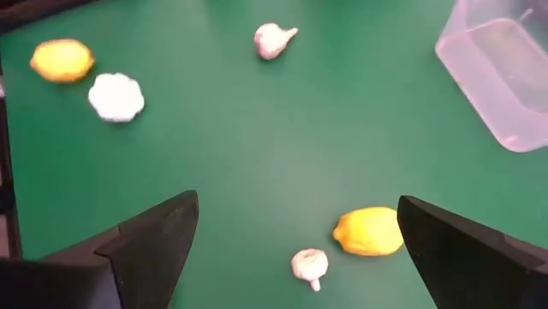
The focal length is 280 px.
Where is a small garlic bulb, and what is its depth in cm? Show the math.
Position in the image: (309, 261)
Opposite edges: (291, 260), (325, 273)
Span in the image = √((325 − 291)² + (273 − 260)²) = 36 px
True span ≈ 3.5 cm
Depth = focal length × true span / span in the image = 280 × 3.5 / 36 = 27.2 cm
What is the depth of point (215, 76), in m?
0.381
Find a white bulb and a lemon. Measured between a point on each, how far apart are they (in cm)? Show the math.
White bulb: at (115, 95), depth ≈ 33.2 cm
Lemon: at (368, 234), depth ≈ 25.9 cm
Offset across the image ≈ 31.5 cm
Depth offset = 33.2 − 25.9 = 7.3 cm
Distance = √(offset across the image² + depth offset²) = √(31.5² + 7.3²) = 32.3 cm
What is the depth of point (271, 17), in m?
0.411
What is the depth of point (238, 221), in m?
0.314
